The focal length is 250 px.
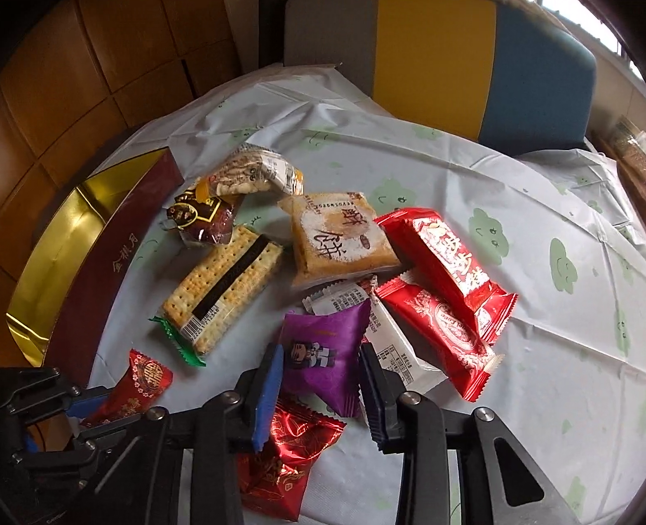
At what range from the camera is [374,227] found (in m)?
0.170

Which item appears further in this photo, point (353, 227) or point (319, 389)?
point (353, 227)

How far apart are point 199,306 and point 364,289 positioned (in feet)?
0.343

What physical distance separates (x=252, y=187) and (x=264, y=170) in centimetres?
1.7

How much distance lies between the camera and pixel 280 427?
3.92 inches

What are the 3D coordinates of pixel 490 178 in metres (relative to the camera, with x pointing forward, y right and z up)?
(0.232, 0.190, 0.099)

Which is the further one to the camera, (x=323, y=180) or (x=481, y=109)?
(x=481, y=109)

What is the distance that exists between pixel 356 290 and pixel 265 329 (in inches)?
2.47

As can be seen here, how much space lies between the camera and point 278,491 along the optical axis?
0.080 metres

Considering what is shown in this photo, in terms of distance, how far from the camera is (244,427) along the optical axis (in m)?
0.062

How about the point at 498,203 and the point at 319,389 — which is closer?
the point at 319,389

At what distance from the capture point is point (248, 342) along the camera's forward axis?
0.496 ft

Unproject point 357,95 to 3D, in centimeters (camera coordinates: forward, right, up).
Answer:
(61.9, 10.2, 49.1)

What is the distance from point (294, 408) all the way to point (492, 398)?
0.408 feet

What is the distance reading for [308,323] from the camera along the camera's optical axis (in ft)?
0.399

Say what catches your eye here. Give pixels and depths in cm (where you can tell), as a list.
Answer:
- white packet (395, 354): 12.7 cm
- purple snack packet (325, 358): 10.6 cm
- red foil packet (284, 461): 8.6 cm
- cracker pack (222, 288): 15.4 cm
- pale cloth (548, 366)
- square pastry pack (341, 242): 16.0 cm

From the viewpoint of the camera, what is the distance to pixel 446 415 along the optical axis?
6.8 cm

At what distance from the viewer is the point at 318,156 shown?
0.261 metres
